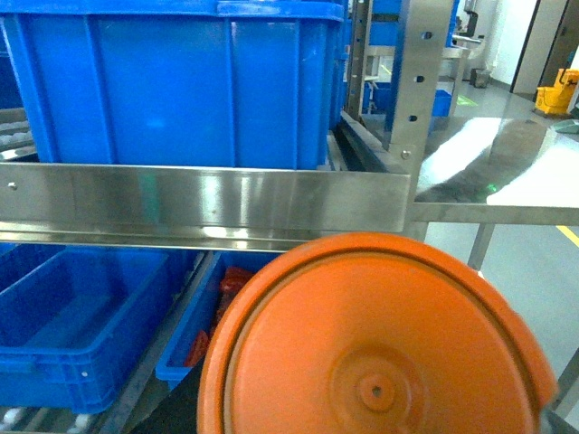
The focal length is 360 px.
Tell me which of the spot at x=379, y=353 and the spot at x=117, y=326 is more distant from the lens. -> the spot at x=117, y=326
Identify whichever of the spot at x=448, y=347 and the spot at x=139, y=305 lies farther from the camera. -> the spot at x=139, y=305
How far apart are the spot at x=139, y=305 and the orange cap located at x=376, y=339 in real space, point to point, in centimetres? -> 87.7 centimetres
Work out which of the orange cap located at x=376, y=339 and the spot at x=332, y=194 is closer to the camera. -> the orange cap located at x=376, y=339
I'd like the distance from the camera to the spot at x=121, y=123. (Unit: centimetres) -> 38.1 centimetres
